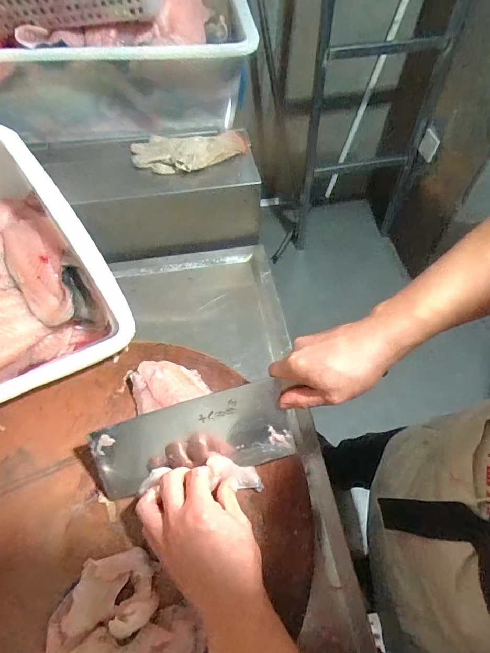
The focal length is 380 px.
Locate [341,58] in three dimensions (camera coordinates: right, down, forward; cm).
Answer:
(33.5, -92.9, 131.2)

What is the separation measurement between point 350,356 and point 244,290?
0.341m

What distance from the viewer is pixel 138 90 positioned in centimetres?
59.5

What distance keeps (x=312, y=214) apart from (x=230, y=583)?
6.287 feet

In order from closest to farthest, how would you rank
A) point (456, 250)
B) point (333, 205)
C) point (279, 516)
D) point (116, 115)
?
point (456, 250), point (279, 516), point (116, 115), point (333, 205)

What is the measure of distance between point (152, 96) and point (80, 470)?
566mm

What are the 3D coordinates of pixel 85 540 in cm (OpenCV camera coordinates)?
(-16.3, 21.9, 38.8)

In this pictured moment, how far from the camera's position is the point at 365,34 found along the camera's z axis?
57.93 inches

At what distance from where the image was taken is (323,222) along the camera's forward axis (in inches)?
77.40

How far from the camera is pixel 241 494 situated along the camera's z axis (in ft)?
1.335

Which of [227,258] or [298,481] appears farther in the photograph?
[227,258]

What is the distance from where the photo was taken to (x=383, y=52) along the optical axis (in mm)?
1323

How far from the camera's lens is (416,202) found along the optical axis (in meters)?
1.693

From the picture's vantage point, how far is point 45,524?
0.394 metres

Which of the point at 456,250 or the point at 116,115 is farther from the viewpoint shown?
the point at 116,115

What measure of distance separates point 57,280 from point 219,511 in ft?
1.185

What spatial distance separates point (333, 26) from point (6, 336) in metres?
1.557

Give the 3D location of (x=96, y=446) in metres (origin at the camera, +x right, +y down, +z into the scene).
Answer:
(-0.151, 0.122, 0.386)

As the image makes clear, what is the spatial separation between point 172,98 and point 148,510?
2.004ft

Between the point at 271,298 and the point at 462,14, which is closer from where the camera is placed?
the point at 271,298

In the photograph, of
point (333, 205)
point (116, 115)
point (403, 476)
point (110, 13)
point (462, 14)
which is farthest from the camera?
point (333, 205)

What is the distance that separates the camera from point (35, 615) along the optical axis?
358mm

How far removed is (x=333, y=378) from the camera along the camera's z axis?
356 millimetres
